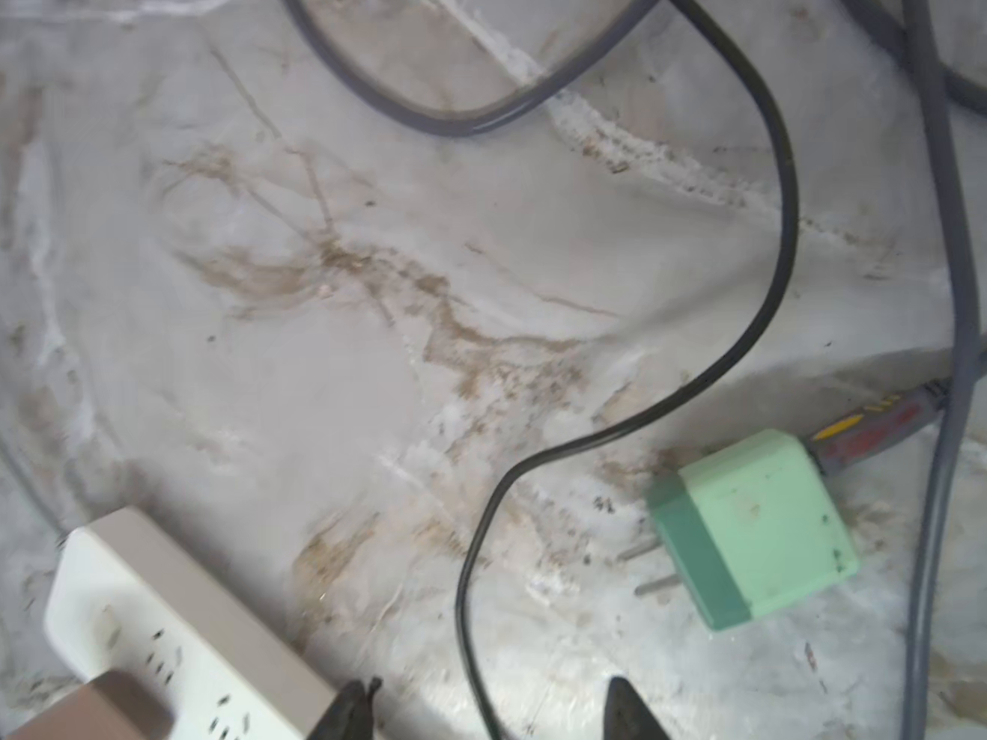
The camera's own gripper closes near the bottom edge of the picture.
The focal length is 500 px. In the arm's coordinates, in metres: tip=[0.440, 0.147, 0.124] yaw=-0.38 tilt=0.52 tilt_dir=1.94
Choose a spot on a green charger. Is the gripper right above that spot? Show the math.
Green charger: pixel (756, 525)
Going straight down, the gripper lands at: (584, 545)
Gap right in the picture ≈ 0.052 m
Gap up in the picture ≈ 0.021 m
Picture right, in the arm's axes = (cos(yaw), sin(yaw)) = (cos(-0.38), sin(-0.38)) = (0.929, -0.371)
Picture up, in the arm's axes = (-sin(yaw), cos(yaw)) = (0.371, 0.929)
Move = gap right * picture right + gap up * picture up = 0.052 * (0.929, -0.371) + 0.021 * (0.371, 0.929) = (0.056, 0.000) m
Target = tip + move = (0.440, 0.147) + (0.056, 0.000) = (0.496, 0.147) m
Length of the move = sqrt(0.056^2 + 0.000^2) = 0.056 m
Lined up (within 0.02 m)? 0.056 >= 0.02, so no
